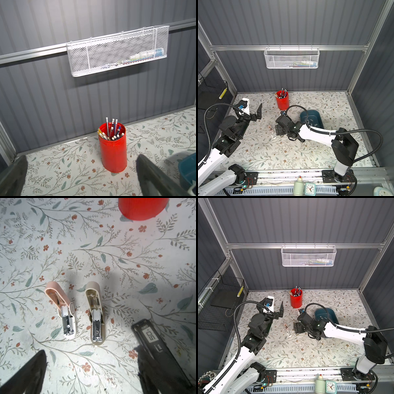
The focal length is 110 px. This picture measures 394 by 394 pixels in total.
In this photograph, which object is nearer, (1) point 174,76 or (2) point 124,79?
(2) point 124,79

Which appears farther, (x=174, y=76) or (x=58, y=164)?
(x=174, y=76)

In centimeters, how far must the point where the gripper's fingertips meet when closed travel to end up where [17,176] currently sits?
4.8

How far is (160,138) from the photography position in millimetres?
583

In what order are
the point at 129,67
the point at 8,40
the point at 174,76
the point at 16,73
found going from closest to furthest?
the point at 8,40 < the point at 16,73 < the point at 129,67 < the point at 174,76

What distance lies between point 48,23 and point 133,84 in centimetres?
50.0

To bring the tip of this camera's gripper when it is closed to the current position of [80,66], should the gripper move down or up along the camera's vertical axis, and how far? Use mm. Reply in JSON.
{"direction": "up", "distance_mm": 160}

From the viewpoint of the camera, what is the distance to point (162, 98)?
74.4 cm

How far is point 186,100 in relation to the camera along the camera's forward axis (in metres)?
0.808

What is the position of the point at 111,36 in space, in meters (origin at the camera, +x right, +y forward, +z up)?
(0.047, 0.429, 0.217)

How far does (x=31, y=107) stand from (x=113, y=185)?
482 millimetres

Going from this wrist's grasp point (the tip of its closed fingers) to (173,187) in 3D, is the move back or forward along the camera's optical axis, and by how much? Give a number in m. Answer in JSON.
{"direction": "back", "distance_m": 0.024}

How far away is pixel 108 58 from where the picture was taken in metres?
0.430

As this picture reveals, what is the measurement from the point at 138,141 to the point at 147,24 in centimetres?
51.9

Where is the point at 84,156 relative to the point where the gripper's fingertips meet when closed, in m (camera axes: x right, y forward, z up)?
(-0.050, 0.426, -0.209)

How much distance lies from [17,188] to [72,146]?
54.2 cm

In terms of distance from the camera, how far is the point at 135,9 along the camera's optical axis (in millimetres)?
509

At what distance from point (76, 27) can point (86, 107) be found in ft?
1.207

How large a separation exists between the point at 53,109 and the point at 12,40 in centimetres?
33.8

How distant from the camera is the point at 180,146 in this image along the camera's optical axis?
0.539 m

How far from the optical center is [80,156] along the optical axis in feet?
1.705

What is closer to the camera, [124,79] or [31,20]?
[31,20]

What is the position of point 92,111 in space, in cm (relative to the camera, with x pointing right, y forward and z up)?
(-3.7, 63.2, -7.1)

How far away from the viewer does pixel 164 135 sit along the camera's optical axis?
59.7cm

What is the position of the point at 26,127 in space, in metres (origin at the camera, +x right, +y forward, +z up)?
(-0.391, 0.545, -0.147)

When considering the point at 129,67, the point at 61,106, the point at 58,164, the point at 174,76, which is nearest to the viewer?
the point at 58,164

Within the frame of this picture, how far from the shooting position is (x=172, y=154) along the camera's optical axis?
19.95 inches
